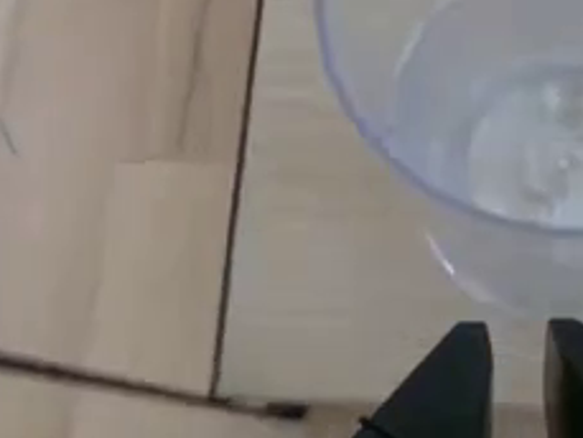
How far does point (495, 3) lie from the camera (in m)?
0.185

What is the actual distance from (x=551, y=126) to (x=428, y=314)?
1.96 inches

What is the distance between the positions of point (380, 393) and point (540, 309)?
1.55 inches

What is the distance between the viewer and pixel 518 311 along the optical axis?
0.175m

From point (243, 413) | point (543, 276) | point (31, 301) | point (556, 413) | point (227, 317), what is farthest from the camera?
point (31, 301)

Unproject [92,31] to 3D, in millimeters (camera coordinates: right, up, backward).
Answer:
(-63, 61, -282)

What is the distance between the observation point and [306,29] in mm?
210

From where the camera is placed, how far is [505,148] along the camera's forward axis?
177 millimetres

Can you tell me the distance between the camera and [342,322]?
0.185 metres

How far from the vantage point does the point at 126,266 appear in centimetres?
25.3

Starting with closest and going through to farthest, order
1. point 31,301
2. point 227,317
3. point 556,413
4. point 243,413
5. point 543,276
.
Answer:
point 556,413 → point 543,276 → point 227,317 → point 243,413 → point 31,301

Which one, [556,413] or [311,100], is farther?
[311,100]

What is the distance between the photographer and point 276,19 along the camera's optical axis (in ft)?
0.696

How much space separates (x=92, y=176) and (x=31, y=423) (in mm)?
74

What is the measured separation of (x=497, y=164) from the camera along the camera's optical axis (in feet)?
0.577

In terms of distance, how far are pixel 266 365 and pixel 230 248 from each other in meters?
0.029

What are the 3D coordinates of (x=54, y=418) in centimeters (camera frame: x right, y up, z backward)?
(-6.5, -5.6, -24.6)

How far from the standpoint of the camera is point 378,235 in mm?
188

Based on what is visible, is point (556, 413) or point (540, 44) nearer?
point (556, 413)

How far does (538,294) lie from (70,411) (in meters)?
0.140

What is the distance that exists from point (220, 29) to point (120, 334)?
0.099 m

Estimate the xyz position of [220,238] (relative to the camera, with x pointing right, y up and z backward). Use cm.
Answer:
(-1.9, -0.6, -24.7)
